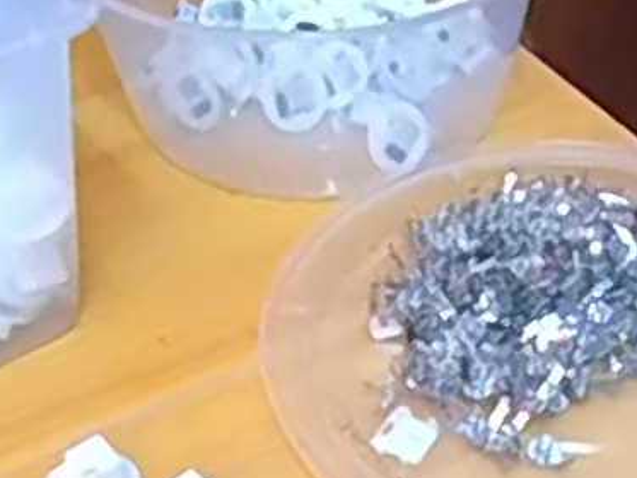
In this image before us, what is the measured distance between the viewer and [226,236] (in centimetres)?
52.4

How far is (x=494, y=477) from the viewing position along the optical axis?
1.378ft

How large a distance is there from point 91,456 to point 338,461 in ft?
0.284

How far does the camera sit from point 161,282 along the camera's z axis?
504 mm

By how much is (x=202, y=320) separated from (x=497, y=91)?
0.193 m

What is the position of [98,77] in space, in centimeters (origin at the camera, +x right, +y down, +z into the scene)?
(-10.6, -7.7, 60.6)

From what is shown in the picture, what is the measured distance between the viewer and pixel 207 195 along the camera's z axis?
1.795 feet

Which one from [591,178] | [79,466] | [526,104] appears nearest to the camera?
[79,466]

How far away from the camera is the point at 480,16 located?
600 mm

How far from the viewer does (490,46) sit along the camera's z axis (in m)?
0.590

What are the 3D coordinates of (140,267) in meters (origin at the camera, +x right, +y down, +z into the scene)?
(-0.073, 0.012, 0.513)

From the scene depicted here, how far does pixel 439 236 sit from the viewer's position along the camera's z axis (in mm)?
506

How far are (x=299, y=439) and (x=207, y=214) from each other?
0.149 metres

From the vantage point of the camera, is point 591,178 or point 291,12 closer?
point 591,178

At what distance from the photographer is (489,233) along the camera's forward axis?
499 millimetres

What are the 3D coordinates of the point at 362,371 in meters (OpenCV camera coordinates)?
(0.017, 0.050, 0.453)

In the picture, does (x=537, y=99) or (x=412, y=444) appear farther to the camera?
(x=537, y=99)

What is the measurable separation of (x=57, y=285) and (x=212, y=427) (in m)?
0.082

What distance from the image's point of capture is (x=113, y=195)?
550 mm

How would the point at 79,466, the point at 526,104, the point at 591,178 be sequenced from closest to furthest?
the point at 79,466 < the point at 591,178 < the point at 526,104

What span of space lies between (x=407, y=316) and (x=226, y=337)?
72mm

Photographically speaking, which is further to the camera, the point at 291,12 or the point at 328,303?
the point at 291,12

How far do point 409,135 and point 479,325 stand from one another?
12.3cm
